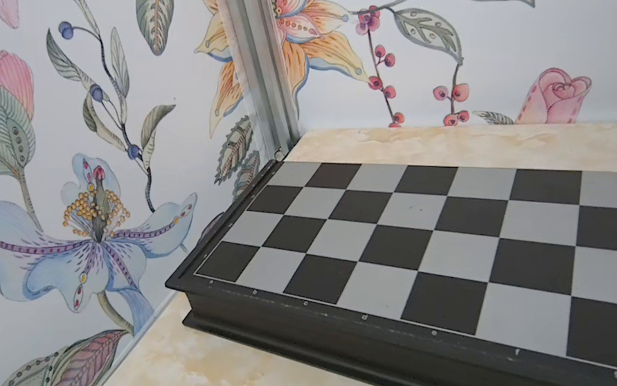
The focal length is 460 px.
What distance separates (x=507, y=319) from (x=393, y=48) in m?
0.326

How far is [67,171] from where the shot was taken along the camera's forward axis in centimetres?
34.0

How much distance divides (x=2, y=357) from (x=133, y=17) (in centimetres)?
27.7

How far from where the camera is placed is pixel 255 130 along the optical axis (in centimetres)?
56.6

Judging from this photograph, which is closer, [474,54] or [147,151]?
[147,151]

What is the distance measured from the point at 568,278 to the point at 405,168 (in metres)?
0.140

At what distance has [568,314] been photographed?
0.771 ft

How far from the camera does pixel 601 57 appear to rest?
0.437 metres

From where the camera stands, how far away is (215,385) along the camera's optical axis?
0.286 m

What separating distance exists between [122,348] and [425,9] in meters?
0.405

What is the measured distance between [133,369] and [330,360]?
0.139 meters

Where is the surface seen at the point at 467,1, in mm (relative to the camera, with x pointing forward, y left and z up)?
(452, -137, 160)

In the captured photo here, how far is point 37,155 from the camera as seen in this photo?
31.8cm

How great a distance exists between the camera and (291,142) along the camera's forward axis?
0.583 m

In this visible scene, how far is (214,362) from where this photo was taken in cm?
30.1

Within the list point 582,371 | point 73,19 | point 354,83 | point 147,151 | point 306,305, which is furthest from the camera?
point 354,83

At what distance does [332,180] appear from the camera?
37.5 centimetres

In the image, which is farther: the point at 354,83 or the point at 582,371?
the point at 354,83

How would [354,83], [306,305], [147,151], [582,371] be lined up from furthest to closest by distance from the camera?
1. [354,83]
2. [147,151]
3. [306,305]
4. [582,371]

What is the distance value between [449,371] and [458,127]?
28.6 cm

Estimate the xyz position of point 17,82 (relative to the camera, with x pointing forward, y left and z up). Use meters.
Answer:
(0.304, 0.205, 0.073)

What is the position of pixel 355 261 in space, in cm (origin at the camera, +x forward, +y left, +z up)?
(29.4, -2.7, -4.0)
